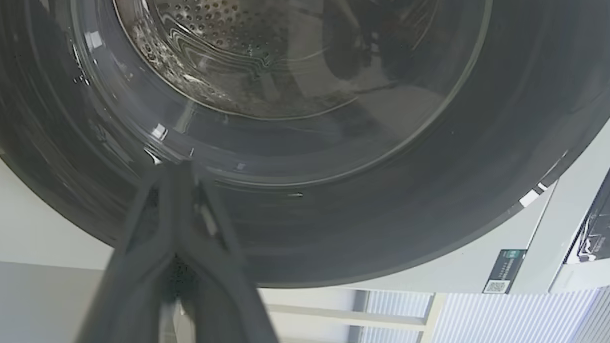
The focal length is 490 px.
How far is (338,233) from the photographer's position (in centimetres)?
41.4

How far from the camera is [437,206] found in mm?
402

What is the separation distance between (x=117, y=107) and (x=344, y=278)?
0.744 ft

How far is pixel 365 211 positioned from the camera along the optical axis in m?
0.408

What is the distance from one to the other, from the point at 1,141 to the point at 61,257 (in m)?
0.195

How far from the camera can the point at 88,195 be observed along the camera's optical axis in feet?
1.221

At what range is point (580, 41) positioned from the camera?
12.59 inches

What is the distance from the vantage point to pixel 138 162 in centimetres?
38.2

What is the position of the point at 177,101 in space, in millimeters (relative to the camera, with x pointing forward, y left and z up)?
(394, 104, 56)

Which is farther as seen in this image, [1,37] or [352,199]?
[352,199]

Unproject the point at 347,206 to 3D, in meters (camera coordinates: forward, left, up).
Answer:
(0.408, -0.030, -0.026)

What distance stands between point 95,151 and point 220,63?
0.397 ft

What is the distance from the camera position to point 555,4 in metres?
0.312

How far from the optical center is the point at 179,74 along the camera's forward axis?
384 millimetres

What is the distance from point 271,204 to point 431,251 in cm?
12.4

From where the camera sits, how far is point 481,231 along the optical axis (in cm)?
41.3

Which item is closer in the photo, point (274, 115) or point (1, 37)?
point (1, 37)

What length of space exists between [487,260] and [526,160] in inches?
5.88

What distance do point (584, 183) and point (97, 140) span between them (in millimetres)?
378

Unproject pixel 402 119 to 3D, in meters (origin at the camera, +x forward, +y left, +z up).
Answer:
(0.386, -0.070, 0.039)
